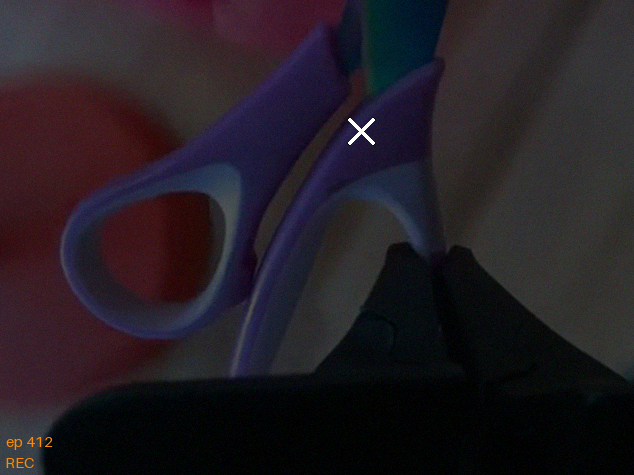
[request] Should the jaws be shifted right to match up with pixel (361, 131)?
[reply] Nope.
